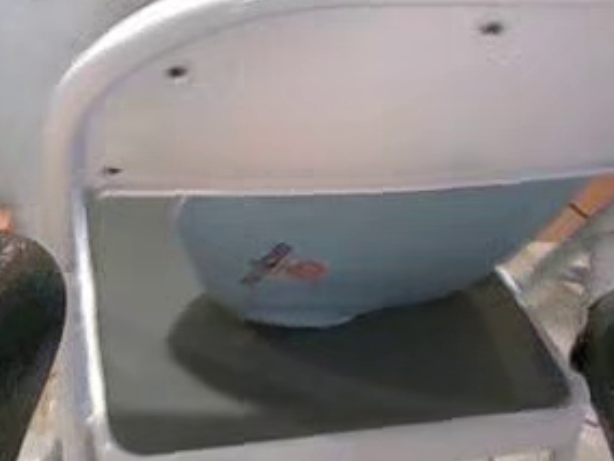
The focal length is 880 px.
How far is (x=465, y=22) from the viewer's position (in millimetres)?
398

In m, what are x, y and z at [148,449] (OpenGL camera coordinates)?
(-0.108, -0.147, -0.577)

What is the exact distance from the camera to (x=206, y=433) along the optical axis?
591mm

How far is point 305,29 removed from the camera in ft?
1.249

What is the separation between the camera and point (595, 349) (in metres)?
0.101

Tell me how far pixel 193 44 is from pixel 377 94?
101mm

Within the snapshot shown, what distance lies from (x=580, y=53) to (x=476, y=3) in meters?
0.077

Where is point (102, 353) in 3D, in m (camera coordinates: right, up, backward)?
(-0.151, -0.091, -0.633)

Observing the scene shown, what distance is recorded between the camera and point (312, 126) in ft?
1.464

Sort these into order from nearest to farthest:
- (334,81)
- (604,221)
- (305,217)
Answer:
(334,81) < (305,217) < (604,221)

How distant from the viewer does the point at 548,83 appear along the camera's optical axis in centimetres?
45.6

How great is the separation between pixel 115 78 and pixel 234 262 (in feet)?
0.754

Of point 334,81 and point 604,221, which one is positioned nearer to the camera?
point 334,81

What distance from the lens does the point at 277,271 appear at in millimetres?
599

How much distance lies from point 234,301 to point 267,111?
0.242 metres

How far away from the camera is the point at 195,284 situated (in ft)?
2.312

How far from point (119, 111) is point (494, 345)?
0.420 metres

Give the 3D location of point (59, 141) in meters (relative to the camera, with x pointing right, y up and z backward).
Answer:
(-0.121, 0.043, -0.421)

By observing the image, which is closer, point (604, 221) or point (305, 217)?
point (305, 217)

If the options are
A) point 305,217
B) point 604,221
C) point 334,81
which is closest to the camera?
point 334,81

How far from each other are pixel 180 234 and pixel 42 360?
50.9 cm

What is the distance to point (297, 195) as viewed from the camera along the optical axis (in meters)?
0.526
